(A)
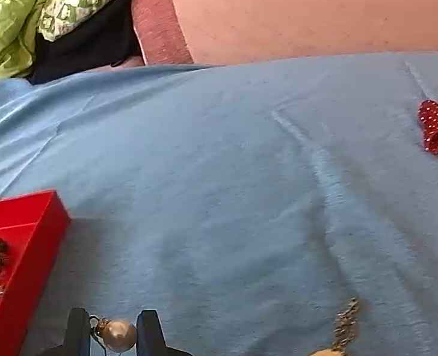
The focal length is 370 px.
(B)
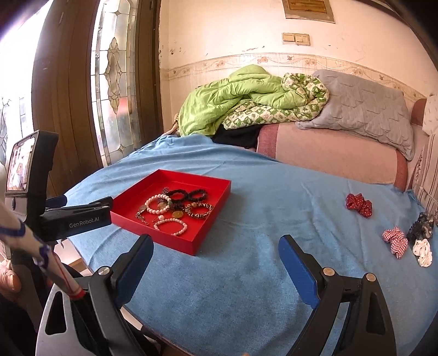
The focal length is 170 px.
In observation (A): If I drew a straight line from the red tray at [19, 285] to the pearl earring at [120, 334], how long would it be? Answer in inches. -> 6
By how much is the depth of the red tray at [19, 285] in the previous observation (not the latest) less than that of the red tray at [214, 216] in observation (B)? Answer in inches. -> 5
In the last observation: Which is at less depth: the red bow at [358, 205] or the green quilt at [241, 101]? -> red bow
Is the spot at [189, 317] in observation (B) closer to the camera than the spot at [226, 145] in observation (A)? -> yes
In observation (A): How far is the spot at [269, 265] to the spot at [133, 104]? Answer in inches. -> 14
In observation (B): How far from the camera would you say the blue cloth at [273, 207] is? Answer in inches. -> 15
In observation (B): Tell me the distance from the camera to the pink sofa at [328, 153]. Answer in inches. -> 23
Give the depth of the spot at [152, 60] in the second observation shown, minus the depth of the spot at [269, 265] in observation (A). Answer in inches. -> 29
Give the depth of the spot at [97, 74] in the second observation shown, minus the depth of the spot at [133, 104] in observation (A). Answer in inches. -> 6
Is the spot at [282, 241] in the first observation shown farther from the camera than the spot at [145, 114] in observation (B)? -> no
